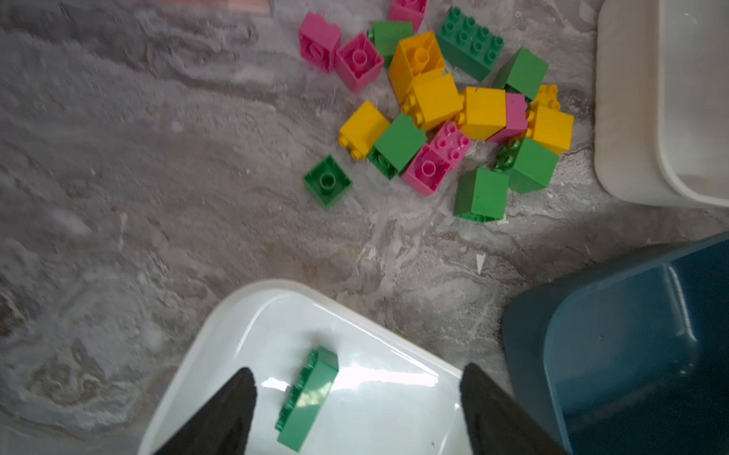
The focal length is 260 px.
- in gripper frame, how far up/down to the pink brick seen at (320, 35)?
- Up by 132 mm.
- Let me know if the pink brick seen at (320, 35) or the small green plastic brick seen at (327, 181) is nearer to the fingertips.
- The small green plastic brick.
